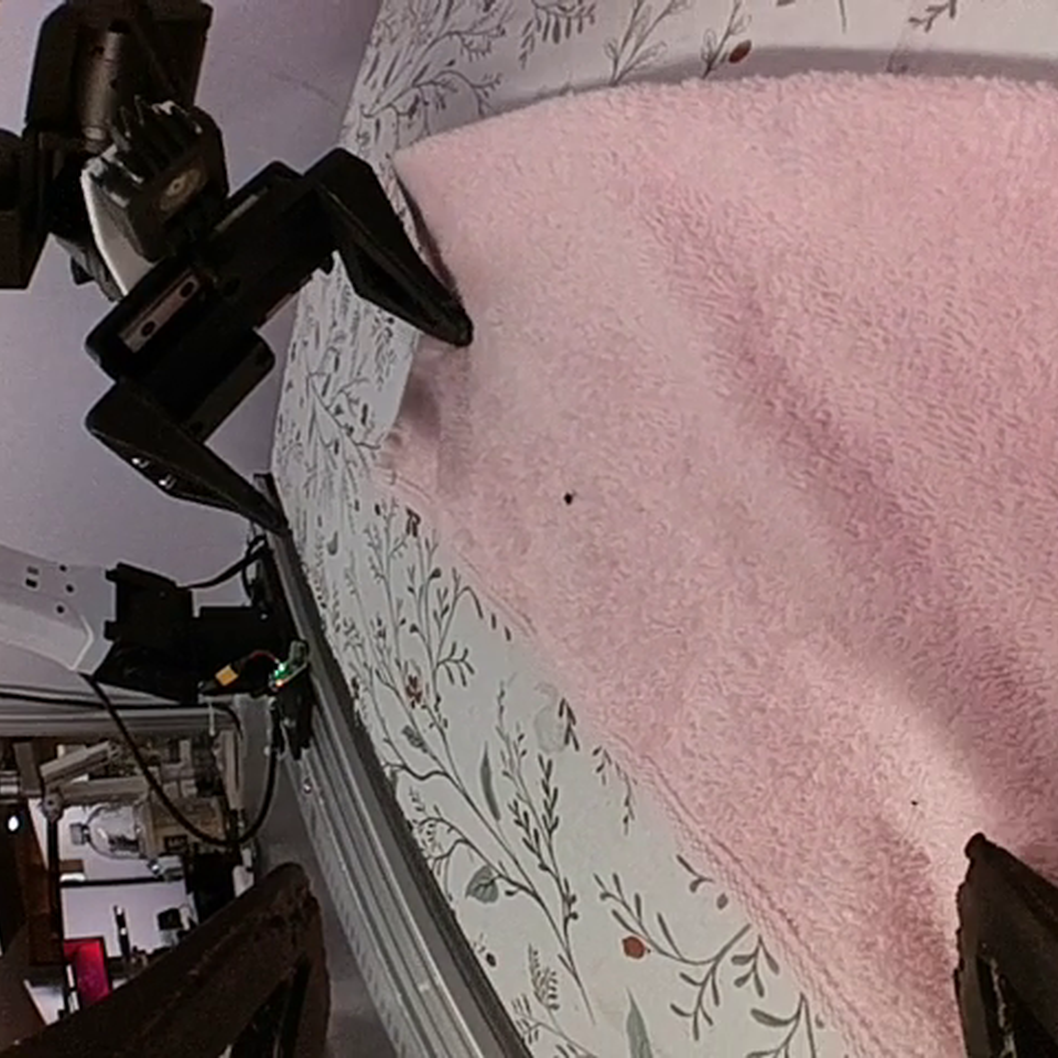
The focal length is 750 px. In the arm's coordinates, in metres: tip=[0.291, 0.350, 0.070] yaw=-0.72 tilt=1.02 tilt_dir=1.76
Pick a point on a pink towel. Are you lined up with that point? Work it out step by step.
Pink towel: pixel (876, 439)
Going straight down, the gripper lands at: (846, 835)
Gap right in the picture ~ 0.009 m
Gap up in the picture ~ 0.068 m
Picture right, in the arm's axes = (cos(yaw), sin(yaw)) = (cos(-0.72), sin(-0.72)) = (0.752, -0.659)
Picture up, in the arm's axes = (-sin(yaw), cos(yaw)) = (0.659, 0.752)
Move = gap right * picture right + gap up * picture up = 0.009 * (0.752, -0.659) + 0.068 * (0.659, 0.752) = (0.052, 0.045) m
Target = tip + move = (0.291, 0.350) + (0.052, 0.045) = (0.343, 0.395) m
Length of the move = sqrt(0.052**2 + 0.045**2) = 0.069 m
Lined up (within 0.02 m)? 0.069 >= 0.02, so no
